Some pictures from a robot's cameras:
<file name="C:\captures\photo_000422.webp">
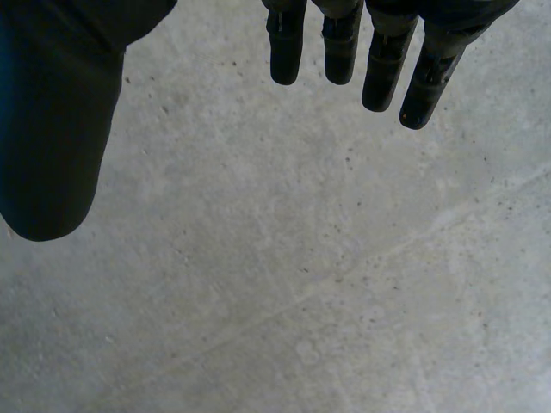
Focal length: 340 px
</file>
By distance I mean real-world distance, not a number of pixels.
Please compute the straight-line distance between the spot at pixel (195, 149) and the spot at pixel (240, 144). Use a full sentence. A string stretched from the spot at pixel (195, 149) to the spot at pixel (240, 144) would measure 8.2 centimetres.
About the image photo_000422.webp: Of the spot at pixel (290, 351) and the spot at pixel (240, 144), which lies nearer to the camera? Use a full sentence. Depth-wise, of the spot at pixel (290, 351) and the spot at pixel (240, 144), the nearer is the spot at pixel (240, 144).
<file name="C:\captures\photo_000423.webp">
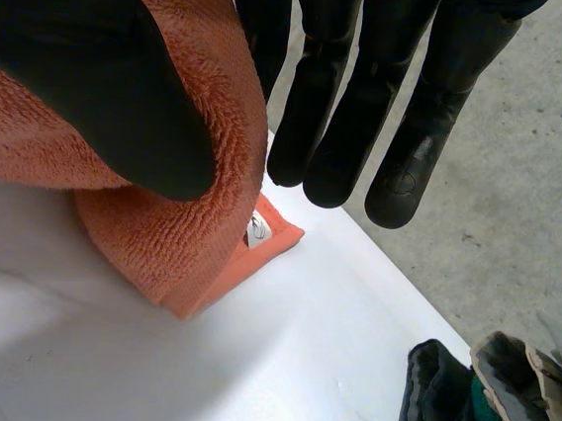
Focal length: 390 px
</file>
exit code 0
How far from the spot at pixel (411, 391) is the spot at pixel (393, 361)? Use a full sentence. The direct distance between the spot at pixel (393, 361) and the spot at pixel (411, 391) works out to 3.4 centimetres.
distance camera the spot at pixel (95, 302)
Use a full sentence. The camera sees the spot at pixel (95, 302) at a depth of 17.9 centimetres.
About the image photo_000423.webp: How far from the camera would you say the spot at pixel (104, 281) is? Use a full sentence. The distance from the camera to the spot at pixel (104, 281) is 19.1 centimetres.
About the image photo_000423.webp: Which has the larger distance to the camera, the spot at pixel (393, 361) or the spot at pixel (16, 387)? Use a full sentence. Between the spot at pixel (393, 361) and the spot at pixel (16, 387), the greater distance from the camera belongs to the spot at pixel (393, 361).
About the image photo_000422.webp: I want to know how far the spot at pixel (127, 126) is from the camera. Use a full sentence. Judging by eye, the spot at pixel (127, 126) is 57.8 centimetres from the camera.
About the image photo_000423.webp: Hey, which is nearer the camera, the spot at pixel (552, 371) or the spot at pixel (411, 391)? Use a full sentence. Of the spot at pixel (552, 371) and the spot at pixel (411, 391), the camera is closer to the spot at pixel (552, 371).
